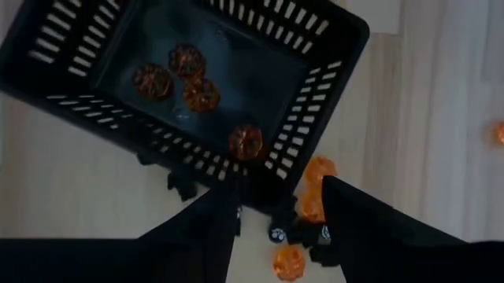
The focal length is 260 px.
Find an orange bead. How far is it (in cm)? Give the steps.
Pixel: (289, 259)
Edges: (273, 263), (304, 263)
Apparent size = 304 - 273 = 31 px
Real size ≈ 2.2 cm
Depth = focal length × real size / apparent size = 260 × 2.2 / 31 = 18.5 cm
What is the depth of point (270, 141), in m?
0.181
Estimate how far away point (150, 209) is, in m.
0.177
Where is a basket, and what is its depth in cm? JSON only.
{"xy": [280, 46], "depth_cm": 17.6}
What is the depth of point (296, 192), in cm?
18.5
